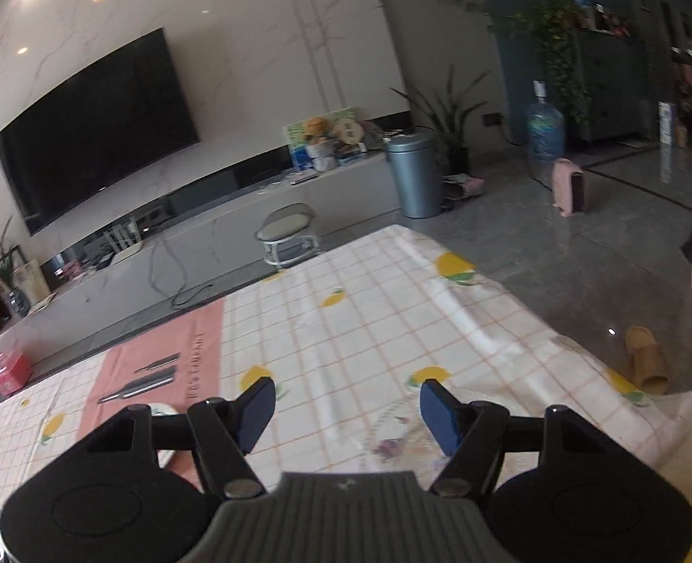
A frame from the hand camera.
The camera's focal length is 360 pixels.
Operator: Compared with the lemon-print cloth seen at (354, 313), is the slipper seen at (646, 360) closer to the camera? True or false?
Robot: False
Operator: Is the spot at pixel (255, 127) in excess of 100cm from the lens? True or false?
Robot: True
